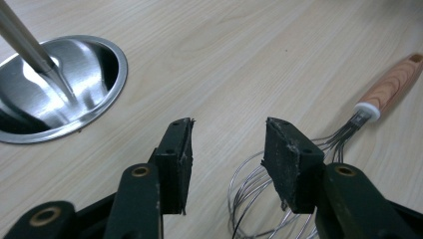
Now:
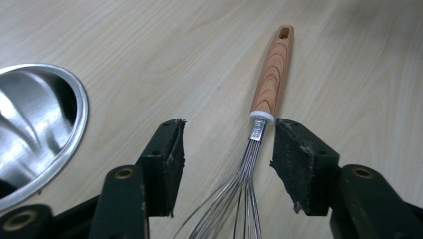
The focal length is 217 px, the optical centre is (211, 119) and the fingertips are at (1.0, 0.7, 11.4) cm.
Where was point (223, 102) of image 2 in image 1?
[245, 78]
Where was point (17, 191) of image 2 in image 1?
[51, 130]
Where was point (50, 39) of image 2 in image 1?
[101, 20]
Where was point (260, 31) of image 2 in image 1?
[281, 28]
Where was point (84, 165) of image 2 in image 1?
[119, 114]
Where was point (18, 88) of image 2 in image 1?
[66, 56]
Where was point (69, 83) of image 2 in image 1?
[113, 52]
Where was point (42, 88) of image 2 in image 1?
[88, 56]
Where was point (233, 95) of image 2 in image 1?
[254, 74]
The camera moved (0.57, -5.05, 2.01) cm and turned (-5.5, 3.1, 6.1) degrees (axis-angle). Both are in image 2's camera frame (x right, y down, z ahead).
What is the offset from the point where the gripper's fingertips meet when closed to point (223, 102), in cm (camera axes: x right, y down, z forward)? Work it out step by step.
Match in image 1: (245, 78)
Lens distortion: small
Corrected for the turn = (245, 78) rotated by (5.5, -3.1, -6.1) degrees = (228, 53)
Disparity in y = 53 - 102 = -49 px
Pixels from centre = 53 - 119 = -66 px
Depth = (focal length · move down - pixels from centre · move ahead) / disparity = (217 · (-5.05) - (-66) · 2.01) / (-49) = (-1095.85 - (-132.66)) / (-49) = -963.19 / (-49) = 19.7 cm
Right of the camera = (x - centre x) · depth / focal length = (223 - 211) · 19.7 / 217 = 1.1 cm
Down from the camera = (y - centre y) · depth / focal length = (102 - 119) · 19.7 / 217 = -1.5 cm
Offset = (right, down, depth) - fingertips = (1.1, -1.5, 19.7) - (1.0, 0.7, 11.4) = (0.1, -2.2, 8.3) cm
Would the fingertips close on that exact spot? no
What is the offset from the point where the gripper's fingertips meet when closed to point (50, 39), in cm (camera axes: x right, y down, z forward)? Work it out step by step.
Match in image 1: (101, 20)
Lens distortion: small
Corrected for the turn = (101, 20) rotated by (5.5, -3.1, -6.1) degrees = (68, 4)
Disparity in y = 4 - 39 = -35 px
Pixels from centre = 4 - 119 = -115 px
Depth = (focal length · move down - pixels from centre · move ahead) / disparity = (217 · (-5.05) - (-115) · 2.01) / (-35) = (-1095.85 - (-231.15)) / (-35) = -864.7 / (-35) = 24.7 cm
Right of the camera ≈ -18.5 cm
Down from the camera ≈ -9.3 cm
Offset = (right, down, depth) - fingertips = (-18.5, -9.3, 24.7) - (1.0, 0.7, 11.4) = (-19.5, -10.0, 13.3) cm
Would the fingertips close on that exact spot? no
